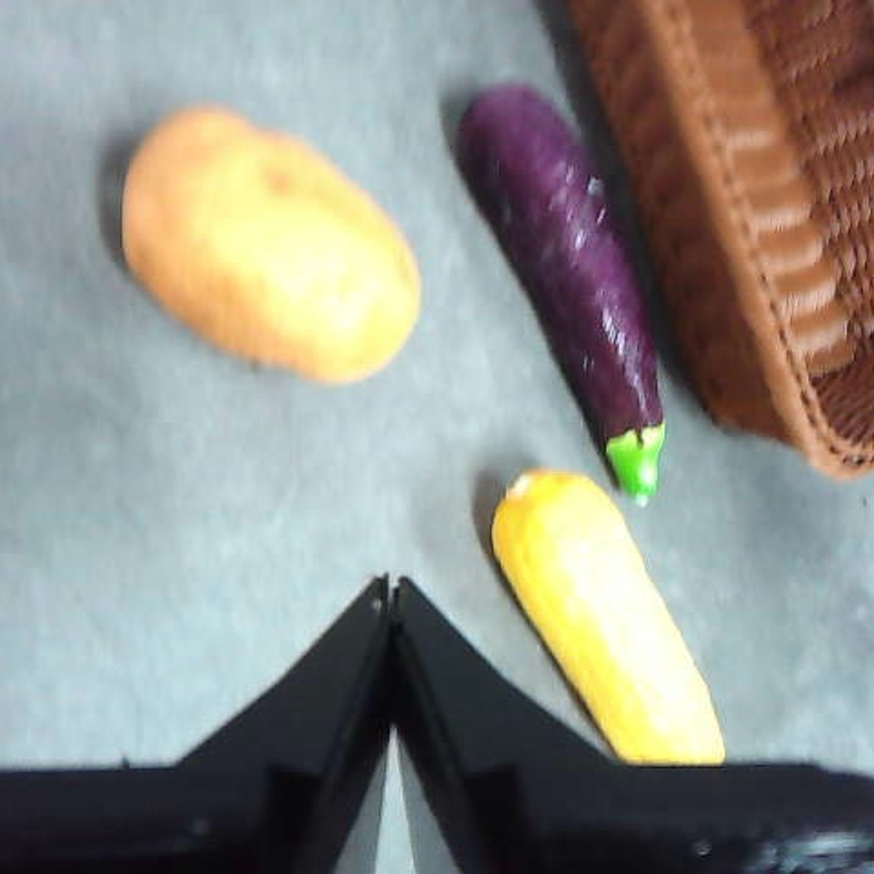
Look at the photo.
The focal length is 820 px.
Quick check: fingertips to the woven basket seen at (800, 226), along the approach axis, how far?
344 millimeters.
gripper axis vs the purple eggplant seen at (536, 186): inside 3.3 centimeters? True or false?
False.
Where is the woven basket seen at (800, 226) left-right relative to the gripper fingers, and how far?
220 millimeters right.
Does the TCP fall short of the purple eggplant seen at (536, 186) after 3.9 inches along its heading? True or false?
True.
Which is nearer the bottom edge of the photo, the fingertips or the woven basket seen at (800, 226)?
The fingertips.
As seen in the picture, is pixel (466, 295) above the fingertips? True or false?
True.
